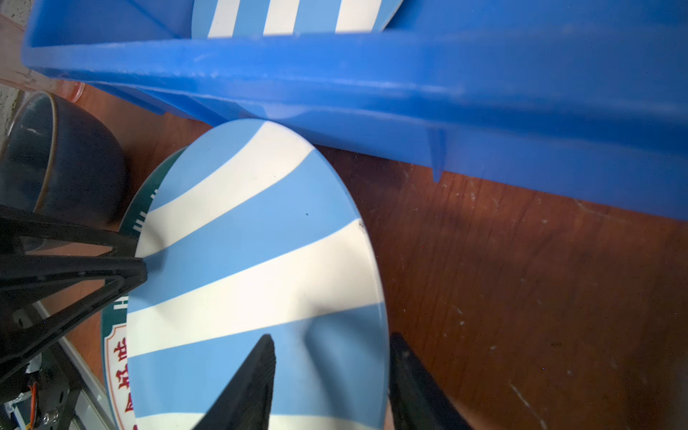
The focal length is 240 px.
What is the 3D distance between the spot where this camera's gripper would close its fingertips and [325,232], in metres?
0.043

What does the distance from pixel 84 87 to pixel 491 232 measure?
1.711ft

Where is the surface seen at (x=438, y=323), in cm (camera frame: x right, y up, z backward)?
(5.5, -5.4, -12.3)

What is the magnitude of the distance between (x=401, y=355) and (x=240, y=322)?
86mm

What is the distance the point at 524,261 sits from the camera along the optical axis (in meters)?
0.111

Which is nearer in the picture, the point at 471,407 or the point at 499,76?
the point at 499,76

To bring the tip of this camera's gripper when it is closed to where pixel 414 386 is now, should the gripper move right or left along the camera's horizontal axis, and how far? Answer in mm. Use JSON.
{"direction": "right", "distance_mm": 24}

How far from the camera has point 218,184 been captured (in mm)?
146

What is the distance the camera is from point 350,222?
99mm

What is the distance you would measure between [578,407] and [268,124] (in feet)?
0.587

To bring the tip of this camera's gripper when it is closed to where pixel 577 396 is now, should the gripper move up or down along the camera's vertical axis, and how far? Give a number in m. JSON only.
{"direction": "down", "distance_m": 0.021}

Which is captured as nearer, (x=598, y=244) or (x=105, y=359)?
(x=598, y=244)

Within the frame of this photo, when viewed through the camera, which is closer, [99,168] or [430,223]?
[430,223]

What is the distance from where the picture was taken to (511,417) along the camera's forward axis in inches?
4.18

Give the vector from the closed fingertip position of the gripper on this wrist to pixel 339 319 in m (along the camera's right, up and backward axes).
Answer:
(0.005, 0.008, -0.006)

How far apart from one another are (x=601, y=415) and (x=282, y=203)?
0.156m

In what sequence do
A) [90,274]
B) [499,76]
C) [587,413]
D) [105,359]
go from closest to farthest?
[499,76]
[587,413]
[90,274]
[105,359]

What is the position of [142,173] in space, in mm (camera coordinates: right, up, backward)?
(-197, 36, -254)

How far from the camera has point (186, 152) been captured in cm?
16.3

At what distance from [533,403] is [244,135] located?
182mm

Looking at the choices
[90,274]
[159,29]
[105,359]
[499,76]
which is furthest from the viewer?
[159,29]

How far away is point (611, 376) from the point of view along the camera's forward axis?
9.5cm

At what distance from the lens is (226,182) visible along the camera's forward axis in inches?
5.64

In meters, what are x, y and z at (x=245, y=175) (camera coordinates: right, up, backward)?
(-0.047, 0.018, -0.135)

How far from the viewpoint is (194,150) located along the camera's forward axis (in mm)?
159

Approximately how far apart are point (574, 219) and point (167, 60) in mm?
172

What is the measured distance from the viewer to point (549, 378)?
0.337 ft
